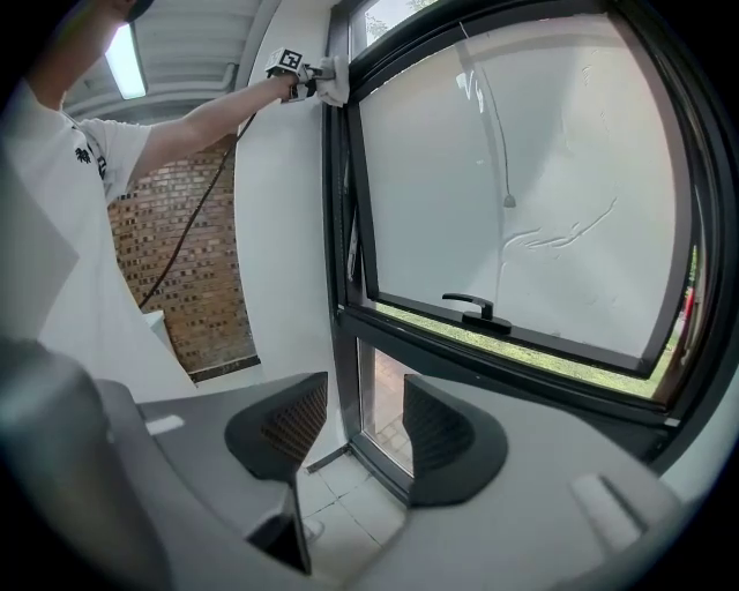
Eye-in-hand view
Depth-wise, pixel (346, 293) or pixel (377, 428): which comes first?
pixel (346, 293)
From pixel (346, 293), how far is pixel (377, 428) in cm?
104.8 centimeters
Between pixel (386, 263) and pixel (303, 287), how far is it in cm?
27.1 centimeters
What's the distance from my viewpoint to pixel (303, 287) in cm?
51.6 centimeters
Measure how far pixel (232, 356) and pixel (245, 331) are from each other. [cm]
28.5 centimeters
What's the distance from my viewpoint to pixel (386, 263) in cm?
55.0 centimeters
